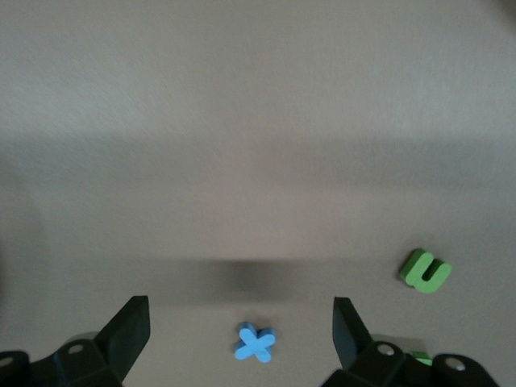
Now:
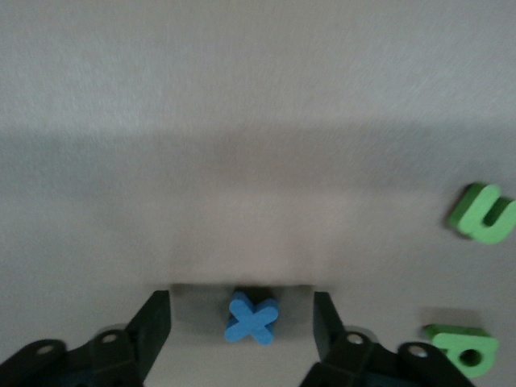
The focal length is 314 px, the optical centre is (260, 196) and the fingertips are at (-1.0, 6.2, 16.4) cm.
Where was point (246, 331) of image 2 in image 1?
[251, 352]
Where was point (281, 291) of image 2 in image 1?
[279, 323]
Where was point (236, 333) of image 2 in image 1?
[244, 353]
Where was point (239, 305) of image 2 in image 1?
[246, 332]
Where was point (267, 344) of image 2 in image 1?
[266, 361]
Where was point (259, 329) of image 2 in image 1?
[261, 350]
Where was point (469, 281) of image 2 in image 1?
[415, 318]
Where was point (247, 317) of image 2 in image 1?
[252, 341]
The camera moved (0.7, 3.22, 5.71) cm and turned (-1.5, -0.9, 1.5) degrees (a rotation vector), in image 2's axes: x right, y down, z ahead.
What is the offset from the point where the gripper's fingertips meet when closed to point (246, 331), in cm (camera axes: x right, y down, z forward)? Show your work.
Match in image 1: (251, 352)
Lens distortion: small
Without the rotation = (251, 352) rotated by (1.5, 0.9, -1.5) degrees = (260, 342)
Disparity in x = 260 - 246 = 14 px
Pixels from centre = 260 - 260 = 0 px
Depth = (focal length * move right - pixels from centre * move ahead) / disparity = (314 * 0.7 - 0 * 5.71) / 14 = (219.8 - 0) / 14 = 219.8 / 14 = 15.7 cm
Right of the camera = (x - centre x) * depth / focal length = (246 - 260) * 15.7 / 314 = -0.7 cm
Down from the camera = (y - centre y) * depth / focal length = (331 - 196) * 15.7 / 314 = 6.8 cm
Offset = (right, down, depth) - fingertips = (-0.7, 6.8, 15.7) - (-1.0, 6.2, 16.4) = (0.3, 0.6, -0.7) cm
Is that point where the fingertips would close? yes
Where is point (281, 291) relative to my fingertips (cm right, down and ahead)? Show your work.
Match in image 1: (279, 323)
Lens distortion: small
Without the rotation = (279, 323) rotated by (1.5, 0.9, -1.5) degrees = (287, 313)
Disparity in y = 313 - 291 = 22 px
Pixels from centre = 313 - 196 = 117 px
Depth = (focal length * move down - pixels from centre * move ahead) / disparity = (314 * 3.22 - 117 * 5.71) / 22 = (1011.08 - 668.07) / 22 = 343.01 / 22 = 15.6 cm
Right of the camera = (x - centre x) * depth / focal length = (281 - 260) * 15.6 / 314 = 1.0 cm
Down from the camera = (y - centre y) * depth / focal length = (291 - 196) * 15.6 / 314 = 4.7 cm
Offset = (right, down, depth) - fingertips = (1.0, 4.7, 15.6) - (-1.0, 6.2, 16.4) = (2.0, -1.5, -0.8) cm
Is that point where the fingertips would close? maybe
